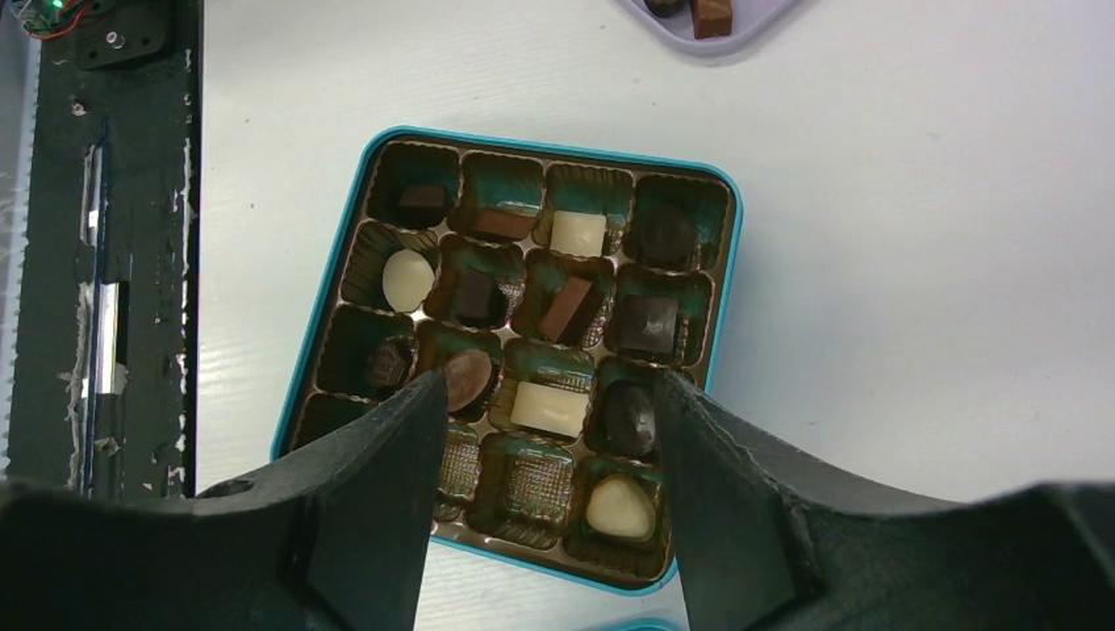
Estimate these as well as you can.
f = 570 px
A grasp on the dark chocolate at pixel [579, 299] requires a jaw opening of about 2 cm.
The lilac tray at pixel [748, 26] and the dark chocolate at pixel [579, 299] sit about 19 cm from each other.
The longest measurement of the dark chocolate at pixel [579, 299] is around 3 cm.
